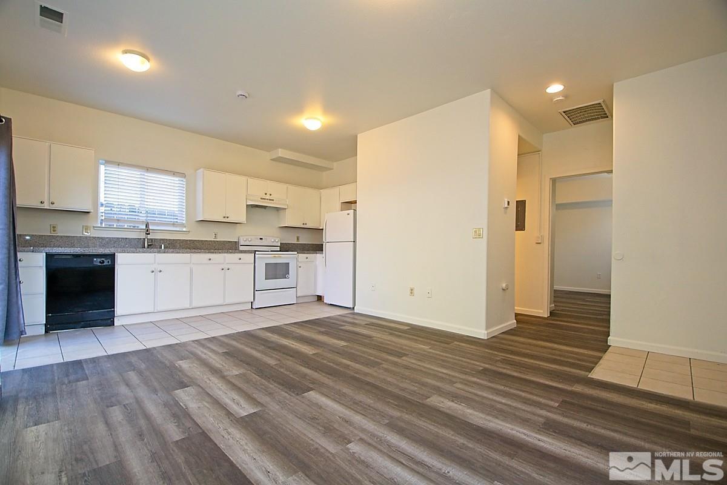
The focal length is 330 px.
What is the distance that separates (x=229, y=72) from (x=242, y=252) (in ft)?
8.77

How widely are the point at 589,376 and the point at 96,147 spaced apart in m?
6.08

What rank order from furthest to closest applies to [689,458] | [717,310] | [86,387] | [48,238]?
[48,238] → [717,310] → [86,387] → [689,458]

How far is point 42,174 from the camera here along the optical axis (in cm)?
380

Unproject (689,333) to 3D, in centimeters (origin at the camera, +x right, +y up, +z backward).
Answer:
(308, -85, -307)

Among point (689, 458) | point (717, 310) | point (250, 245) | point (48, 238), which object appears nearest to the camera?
point (689, 458)

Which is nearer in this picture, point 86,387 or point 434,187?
point 86,387

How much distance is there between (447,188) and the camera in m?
4.00

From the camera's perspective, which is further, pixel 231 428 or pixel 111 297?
pixel 111 297

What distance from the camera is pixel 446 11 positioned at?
2463 millimetres

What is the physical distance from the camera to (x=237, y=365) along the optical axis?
2736 millimetres

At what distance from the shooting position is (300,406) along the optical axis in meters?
2.03

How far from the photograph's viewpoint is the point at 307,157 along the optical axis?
6379 millimetres

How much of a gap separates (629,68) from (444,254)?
2.59 meters

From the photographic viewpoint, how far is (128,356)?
2.90 m

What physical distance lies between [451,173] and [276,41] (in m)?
2.33

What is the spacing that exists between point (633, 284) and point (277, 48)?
421 centimetres

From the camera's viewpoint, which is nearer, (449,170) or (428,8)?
(428,8)

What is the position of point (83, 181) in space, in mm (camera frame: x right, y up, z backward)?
(-3497, 762, -4074)

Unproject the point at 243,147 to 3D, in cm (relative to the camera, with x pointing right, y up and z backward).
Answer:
(-214, 170, -582)

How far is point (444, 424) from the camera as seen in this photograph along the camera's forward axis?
6.04ft

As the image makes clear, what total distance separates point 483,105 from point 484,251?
164cm

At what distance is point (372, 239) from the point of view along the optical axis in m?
4.91
